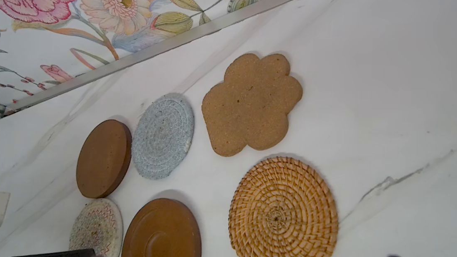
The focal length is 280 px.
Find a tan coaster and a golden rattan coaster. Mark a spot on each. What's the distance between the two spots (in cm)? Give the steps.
Tan coaster: pixel (248, 104), depth ≈ 31.5 cm
Golden rattan coaster: pixel (284, 216), depth ≈ 25.6 cm
Gap across the image ≈ 10.4 cm
Depth gap = 31.5 − 25.6 = 5.9 cm
Straight-line distance = √(gap across the image² + depth gap²) = √(10.4² + 5.9²) = 12.0 cm
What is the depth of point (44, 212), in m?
0.447
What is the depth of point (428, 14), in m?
0.259
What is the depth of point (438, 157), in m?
0.220
